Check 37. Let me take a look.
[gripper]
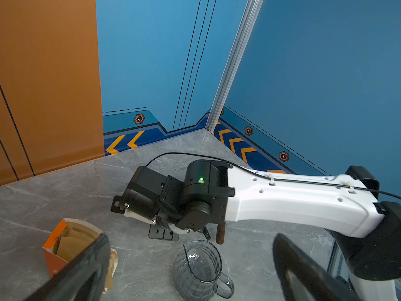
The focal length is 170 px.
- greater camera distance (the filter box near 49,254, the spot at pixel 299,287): filter box near 49,254
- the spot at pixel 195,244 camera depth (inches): 15.5
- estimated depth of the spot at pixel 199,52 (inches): 26.5
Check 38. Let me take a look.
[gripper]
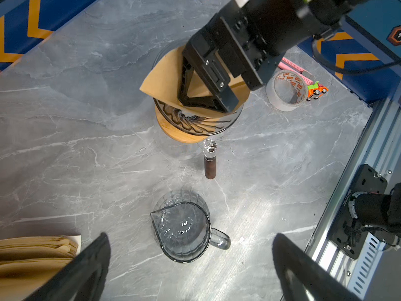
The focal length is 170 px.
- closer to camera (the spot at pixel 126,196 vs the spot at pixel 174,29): spot at pixel 126,196
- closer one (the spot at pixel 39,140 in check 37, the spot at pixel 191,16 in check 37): spot at pixel 39,140 in check 37
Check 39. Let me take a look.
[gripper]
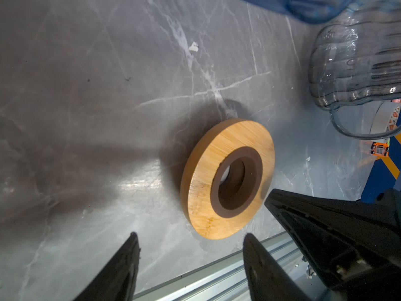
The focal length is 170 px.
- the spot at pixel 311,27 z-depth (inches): 7.4
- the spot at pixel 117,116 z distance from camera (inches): 4.0
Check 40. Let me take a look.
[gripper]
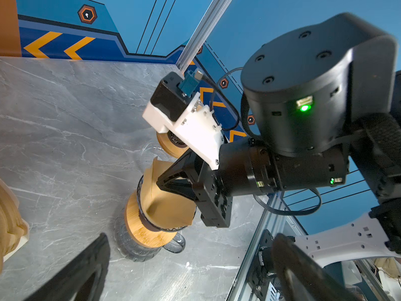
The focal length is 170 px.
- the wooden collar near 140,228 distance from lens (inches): 10.0
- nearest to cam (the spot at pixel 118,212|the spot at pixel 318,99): spot at pixel 318,99
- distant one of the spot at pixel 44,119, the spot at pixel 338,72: spot at pixel 44,119
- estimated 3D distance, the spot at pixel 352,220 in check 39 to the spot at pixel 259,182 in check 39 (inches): 2.7
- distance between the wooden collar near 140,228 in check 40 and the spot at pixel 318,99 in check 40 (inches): 10.3
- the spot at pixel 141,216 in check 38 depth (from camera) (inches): 12.7
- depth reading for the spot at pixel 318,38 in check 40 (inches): 4.1
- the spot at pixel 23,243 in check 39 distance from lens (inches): 3.6
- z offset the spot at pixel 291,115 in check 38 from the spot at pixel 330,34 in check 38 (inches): 11.6
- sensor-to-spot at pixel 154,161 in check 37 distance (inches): 26.1
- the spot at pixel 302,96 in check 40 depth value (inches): 3.6
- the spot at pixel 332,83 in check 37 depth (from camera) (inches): 24.0
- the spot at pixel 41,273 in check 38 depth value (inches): 9.4
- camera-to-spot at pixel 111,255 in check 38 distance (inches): 11.9
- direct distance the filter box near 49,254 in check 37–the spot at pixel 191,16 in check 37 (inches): 27.2
